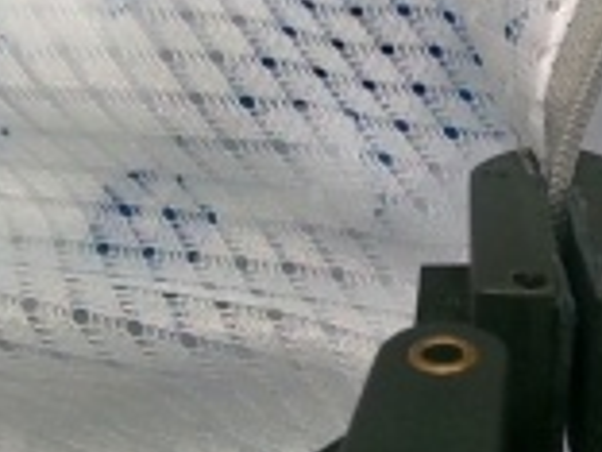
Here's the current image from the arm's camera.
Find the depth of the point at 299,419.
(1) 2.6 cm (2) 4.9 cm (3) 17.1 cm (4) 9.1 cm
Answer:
3
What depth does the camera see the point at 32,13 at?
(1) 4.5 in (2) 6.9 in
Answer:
2
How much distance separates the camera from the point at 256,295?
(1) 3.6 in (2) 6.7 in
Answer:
2
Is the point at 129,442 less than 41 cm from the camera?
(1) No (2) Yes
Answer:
2
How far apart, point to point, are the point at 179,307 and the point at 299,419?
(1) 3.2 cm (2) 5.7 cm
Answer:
1
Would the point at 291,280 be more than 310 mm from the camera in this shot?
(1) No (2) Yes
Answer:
1
